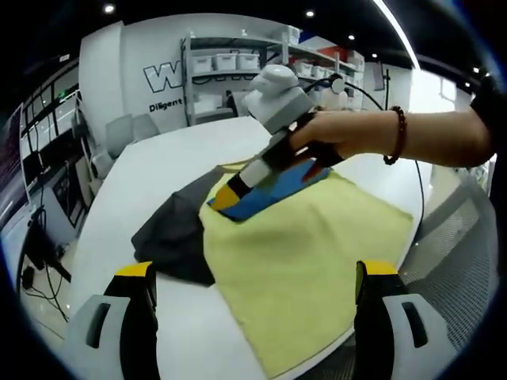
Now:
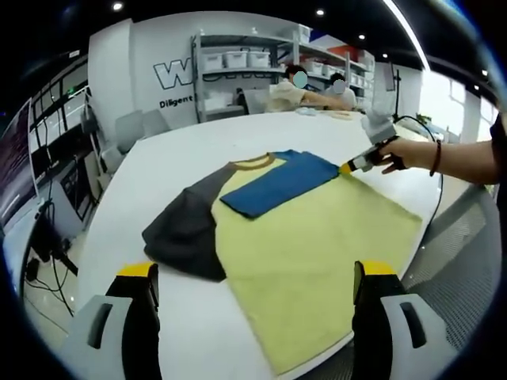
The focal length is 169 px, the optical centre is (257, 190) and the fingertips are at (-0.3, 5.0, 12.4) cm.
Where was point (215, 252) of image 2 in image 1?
[203, 257]
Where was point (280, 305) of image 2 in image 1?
[271, 308]
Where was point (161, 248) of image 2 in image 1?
[150, 254]
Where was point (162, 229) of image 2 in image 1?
[151, 235]
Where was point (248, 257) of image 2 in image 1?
[236, 261]
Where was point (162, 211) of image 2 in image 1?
[151, 216]
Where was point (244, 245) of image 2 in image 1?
[232, 249]
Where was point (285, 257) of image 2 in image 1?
[274, 260]
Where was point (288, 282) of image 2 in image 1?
[278, 285]
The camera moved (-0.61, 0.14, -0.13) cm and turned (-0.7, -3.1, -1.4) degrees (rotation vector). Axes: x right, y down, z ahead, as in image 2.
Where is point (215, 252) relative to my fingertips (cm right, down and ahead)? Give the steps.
Match in image 1: (203, 257)
Lens distortion: small
With the camera's turn undone = (203, 257) rotated by (0.7, 3.1, 1.4) degrees = (212, 252)
Disparity in x = 212 - 215 = -3 px, too small to triangulate
Estimated depth ~ 21.7 cm
Right of the camera ~ -5.8 cm
Down from the camera ~ 8.7 cm
From the fingertips = (right, down, depth) - fingertips = (-5.8, 8.7, 21.7) - (-0.3, 5.0, 12.4) = (-5.5, 3.7, 9.3) cm
Between the fingers? no
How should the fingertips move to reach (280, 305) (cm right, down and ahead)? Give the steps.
Match in image 1: (271, 308)
Lens distortion: too large to triangulate
Estimated depth ~ 15.7 cm
Right of the camera ~ 2.7 cm
Down from the camera ~ 13.0 cm
From the fingertips = (right, down, depth) - fingertips = (2.7, 13.0, 15.7) - (-0.3, 5.0, 12.4) = (3.0, 8.0, 3.3) cm
Between the fingers? no
